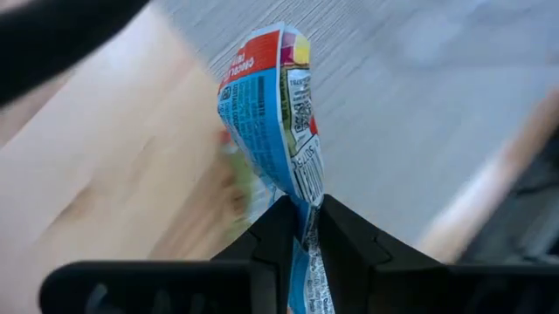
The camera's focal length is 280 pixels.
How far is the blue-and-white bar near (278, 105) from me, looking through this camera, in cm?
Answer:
Roughly 8 cm.
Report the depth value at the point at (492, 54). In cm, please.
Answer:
Roughly 25 cm.
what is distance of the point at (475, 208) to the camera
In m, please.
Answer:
Roughly 0.27 m.
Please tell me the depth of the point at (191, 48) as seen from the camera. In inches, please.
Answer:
Roughly 7 in.
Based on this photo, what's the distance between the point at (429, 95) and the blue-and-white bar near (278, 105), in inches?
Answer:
Roughly 8 in.
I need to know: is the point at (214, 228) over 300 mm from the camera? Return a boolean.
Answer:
False
